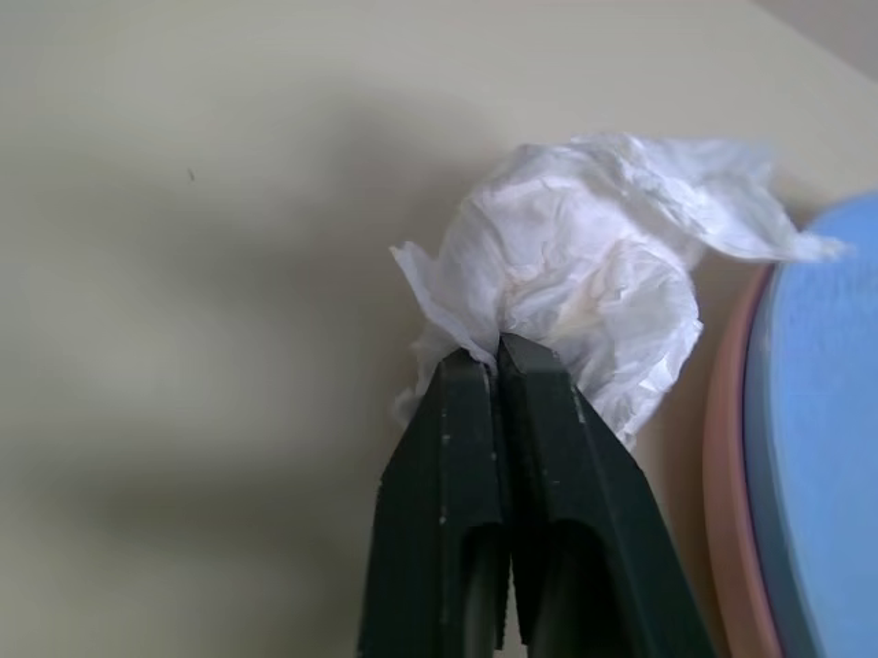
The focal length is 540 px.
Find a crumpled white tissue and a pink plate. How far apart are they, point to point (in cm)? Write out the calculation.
Crumpled white tissue: pixel (585, 296), depth: about 10.1 cm
Pink plate: pixel (722, 481), depth: about 10.0 cm
Offset in the image plane: about 4.3 cm
Depth offset = 10.1 - 10.0 = 0.1 cm
Straight-line distance = sqrt(offset in the image plane^2 + depth offset^2) = sqrt(4.3^2 + 0.1^2) = 4.3 cm
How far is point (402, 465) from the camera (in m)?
0.065
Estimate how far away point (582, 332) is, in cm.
9.9
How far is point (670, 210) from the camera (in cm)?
10.6
